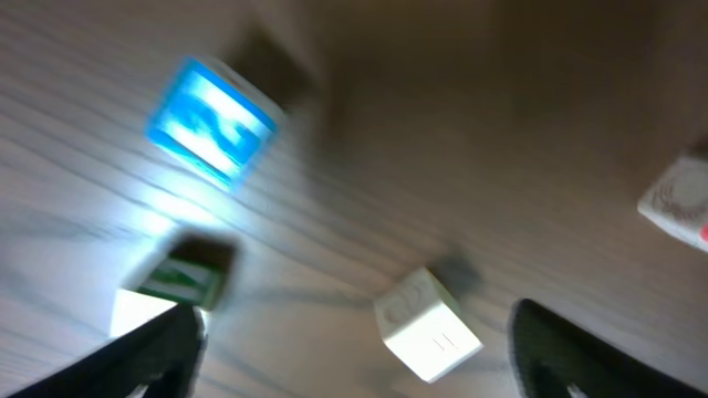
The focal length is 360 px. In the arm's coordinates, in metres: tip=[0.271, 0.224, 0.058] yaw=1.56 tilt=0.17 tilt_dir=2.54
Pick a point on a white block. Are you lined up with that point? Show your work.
White block: pixel (429, 321)
Going straight down, the gripper lands at: (336, 230)
Gap right in the image ≈ 0.036 m
Gap up in the image ≈ -0.031 m
Image right, in the arm's axes = (cos(yaw), sin(yaw)) = (cos(1.56), sin(1.56)) = (0.011, 1.000)
Image up, in the arm's axes = (-sin(yaw), cos(yaw)) = (-1.000, 0.011)
Move = gap right * image right + gap up * image up = 0.036 * (0.011, 1.000) + (-0.031) * (-1.000, 0.011) = (0.031, 0.036) m
Target = tip + move = (0.271, 0.224) + (0.031, 0.036) = (0.302, 0.260) m
Length of the move = sqrt(0.031^2 + 0.036^2) = 0.048 m
Lined up (within 0.02 m)? 0.048 >= 0.02, so no
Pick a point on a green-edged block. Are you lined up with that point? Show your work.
Green-edged block: pixel (166, 293)
Going straight down, the gripper lands at: (336, 230)
Gap right in the image ≈ -0.067 m
Gap up in the image ≈ -0.015 m
Image right, in the arm's axes = (cos(yaw), sin(yaw)) = (cos(1.56), sin(1.56)) = (0.011, 1.000)
Image up, in the arm's axes = (-sin(yaw), cos(yaw)) = (-1.000, 0.011)
Move = gap right * image right + gap up * image up = -0.067 * (0.011, 1.000) + (-0.015) * (-1.000, 0.011) = (0.014, -0.067) m
Target = tip + move = (0.271, 0.224) + (0.014, -0.067) = (0.285, 0.157) m
Length of the move = sqrt(0.014^2 + (-0.067)^2) = 0.068 m
Lined up (within 0.02 m)? 0.068 >= 0.02, so no
